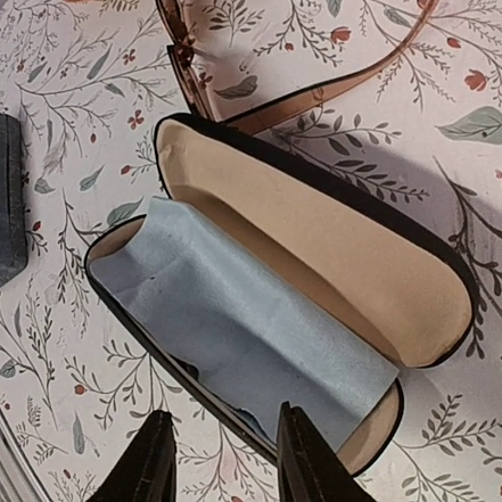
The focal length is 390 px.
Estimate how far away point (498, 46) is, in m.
0.143
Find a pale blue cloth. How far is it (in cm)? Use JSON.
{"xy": [262, 345], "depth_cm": 15.8}
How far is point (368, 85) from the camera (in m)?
0.176
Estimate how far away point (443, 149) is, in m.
0.152
